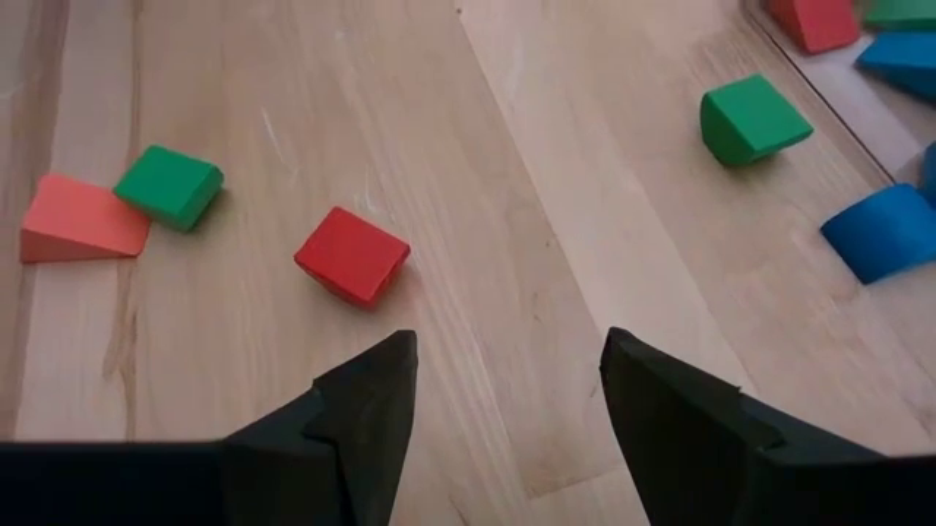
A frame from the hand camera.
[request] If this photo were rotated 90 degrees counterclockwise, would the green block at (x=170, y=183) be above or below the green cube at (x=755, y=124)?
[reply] below
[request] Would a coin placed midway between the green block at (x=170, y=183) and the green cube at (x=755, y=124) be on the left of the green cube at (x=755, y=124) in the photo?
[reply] yes
